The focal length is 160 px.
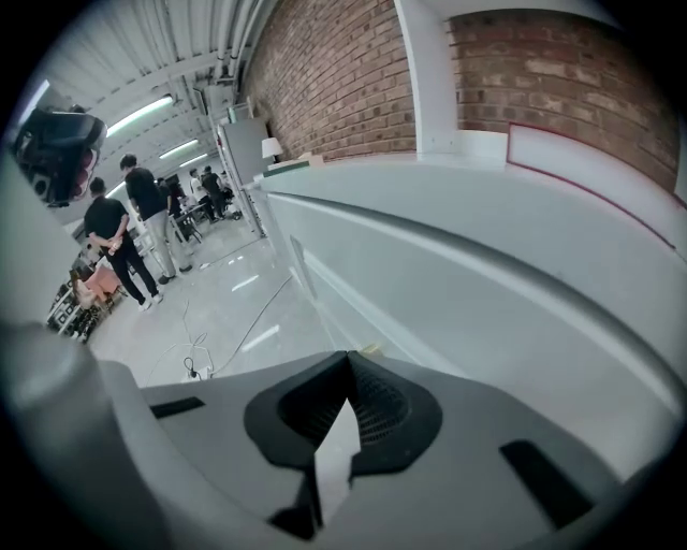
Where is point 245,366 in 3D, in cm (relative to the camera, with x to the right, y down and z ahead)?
(-56.4, 50.0, 74.0)

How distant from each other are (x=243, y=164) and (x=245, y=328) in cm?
182.4

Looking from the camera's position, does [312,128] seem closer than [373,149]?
No

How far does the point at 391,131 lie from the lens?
23.49 inches

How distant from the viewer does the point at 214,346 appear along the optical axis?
84.7cm

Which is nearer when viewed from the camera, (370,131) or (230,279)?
(370,131)

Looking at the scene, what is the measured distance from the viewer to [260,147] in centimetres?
152.1

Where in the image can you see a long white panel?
(483,290)

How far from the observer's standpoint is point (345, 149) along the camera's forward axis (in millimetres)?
879

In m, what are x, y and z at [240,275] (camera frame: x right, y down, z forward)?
(-1.049, 0.001, 1.429)

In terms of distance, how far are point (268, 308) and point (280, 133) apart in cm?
183.5

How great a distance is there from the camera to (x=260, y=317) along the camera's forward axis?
39.29 inches

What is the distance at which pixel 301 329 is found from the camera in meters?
0.897

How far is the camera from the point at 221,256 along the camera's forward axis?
1.889 metres

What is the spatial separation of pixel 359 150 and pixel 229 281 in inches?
61.29

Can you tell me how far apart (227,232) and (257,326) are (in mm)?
2782

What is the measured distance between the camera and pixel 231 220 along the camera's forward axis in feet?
11.406

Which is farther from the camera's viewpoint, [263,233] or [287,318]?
[263,233]
